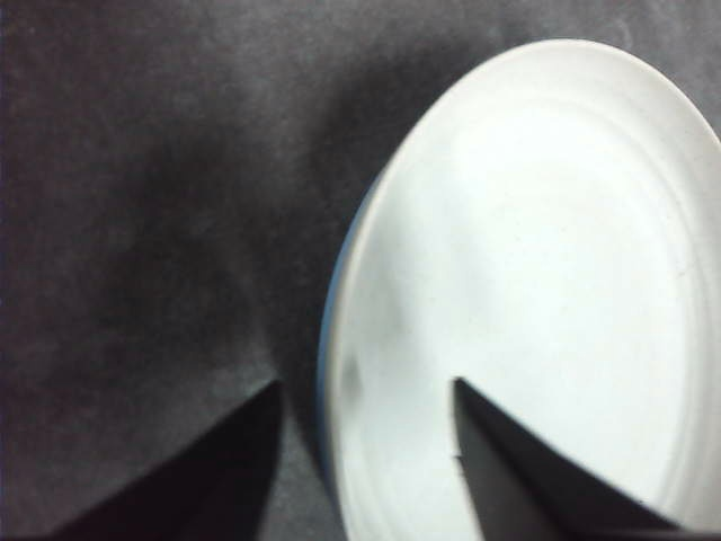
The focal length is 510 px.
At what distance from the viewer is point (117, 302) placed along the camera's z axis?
13.5 centimetres

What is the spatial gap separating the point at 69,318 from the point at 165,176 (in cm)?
4.4

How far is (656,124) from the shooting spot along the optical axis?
7.67 inches

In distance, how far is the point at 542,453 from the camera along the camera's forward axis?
0.086 metres

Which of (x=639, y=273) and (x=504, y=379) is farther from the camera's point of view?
(x=639, y=273)

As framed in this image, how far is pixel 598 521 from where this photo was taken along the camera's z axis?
68mm

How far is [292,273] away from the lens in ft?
0.509

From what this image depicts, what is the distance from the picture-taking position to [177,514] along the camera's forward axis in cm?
7.2

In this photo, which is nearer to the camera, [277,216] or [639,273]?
[277,216]

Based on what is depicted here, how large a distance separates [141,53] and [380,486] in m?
0.139

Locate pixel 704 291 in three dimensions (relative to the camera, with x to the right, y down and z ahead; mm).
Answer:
(144, 9, 221)

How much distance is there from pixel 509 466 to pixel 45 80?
14.1 centimetres

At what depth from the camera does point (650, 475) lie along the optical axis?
0.210 metres

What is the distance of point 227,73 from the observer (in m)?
0.151

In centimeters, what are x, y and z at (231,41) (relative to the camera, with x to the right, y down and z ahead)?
(-4.1, -6.8, 15.2)

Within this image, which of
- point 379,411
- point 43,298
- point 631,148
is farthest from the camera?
point 631,148

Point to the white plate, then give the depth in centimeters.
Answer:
(531, 282), 18.7 centimeters

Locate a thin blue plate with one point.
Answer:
[325,338]

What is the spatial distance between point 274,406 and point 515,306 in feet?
0.341
